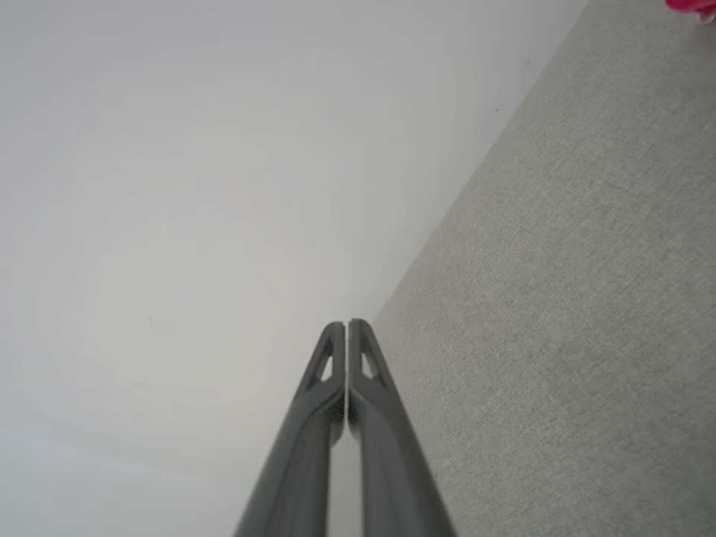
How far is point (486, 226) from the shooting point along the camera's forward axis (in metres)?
0.316

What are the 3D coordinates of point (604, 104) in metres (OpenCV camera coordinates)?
(0.162, -0.108, 0.245)

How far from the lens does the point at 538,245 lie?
0.248 metres

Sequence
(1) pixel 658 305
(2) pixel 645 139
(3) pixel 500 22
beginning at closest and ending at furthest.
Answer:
1. (1) pixel 658 305
2. (2) pixel 645 139
3. (3) pixel 500 22

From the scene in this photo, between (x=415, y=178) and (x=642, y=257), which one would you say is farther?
(x=415, y=178)

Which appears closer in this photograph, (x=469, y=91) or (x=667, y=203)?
(x=667, y=203)

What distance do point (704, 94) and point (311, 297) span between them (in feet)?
1.834

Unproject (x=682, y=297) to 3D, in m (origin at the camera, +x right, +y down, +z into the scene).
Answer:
(0.136, 0.012, 0.158)

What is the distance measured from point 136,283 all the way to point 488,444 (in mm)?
571

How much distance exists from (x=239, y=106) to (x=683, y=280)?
48.5cm

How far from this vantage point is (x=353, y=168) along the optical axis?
21.30 inches

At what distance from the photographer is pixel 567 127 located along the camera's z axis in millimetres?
272

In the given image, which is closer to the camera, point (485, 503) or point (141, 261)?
point (485, 503)

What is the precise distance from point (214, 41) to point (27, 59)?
0.233 metres

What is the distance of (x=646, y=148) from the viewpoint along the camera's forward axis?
0.201 metres

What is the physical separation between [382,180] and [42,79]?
46.0cm

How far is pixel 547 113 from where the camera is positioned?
1.008 ft

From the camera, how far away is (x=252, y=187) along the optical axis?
53.2cm

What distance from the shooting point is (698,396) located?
0.463 ft

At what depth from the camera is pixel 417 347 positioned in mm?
340

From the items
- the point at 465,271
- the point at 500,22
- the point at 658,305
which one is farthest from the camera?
the point at 500,22

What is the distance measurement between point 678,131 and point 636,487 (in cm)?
16.8

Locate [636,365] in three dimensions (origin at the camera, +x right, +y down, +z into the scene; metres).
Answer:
(0.122, 0.042, 0.165)
